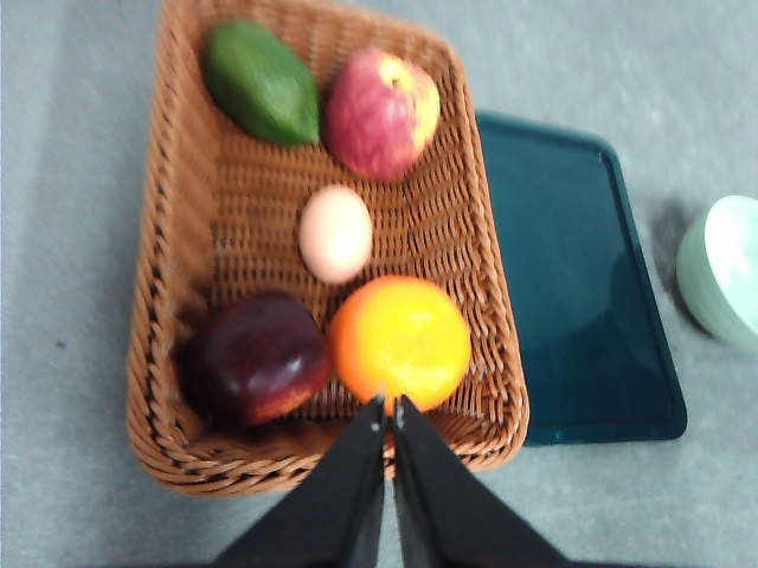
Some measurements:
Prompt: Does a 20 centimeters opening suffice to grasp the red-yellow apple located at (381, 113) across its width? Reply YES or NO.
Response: YES.

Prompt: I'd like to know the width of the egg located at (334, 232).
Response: Approx. 4.3 centimeters.

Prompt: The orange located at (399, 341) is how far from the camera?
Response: Approx. 27.0 centimeters.

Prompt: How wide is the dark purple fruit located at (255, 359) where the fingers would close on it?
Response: Approx. 6.8 centimeters.

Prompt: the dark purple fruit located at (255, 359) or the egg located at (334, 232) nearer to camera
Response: The dark purple fruit.

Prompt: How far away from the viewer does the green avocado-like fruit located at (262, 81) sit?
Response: Approx. 31.2 centimeters.

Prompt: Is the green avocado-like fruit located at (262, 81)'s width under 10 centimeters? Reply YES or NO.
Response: YES.

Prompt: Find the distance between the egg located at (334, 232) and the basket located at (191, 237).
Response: Approx. 7.6 centimeters.

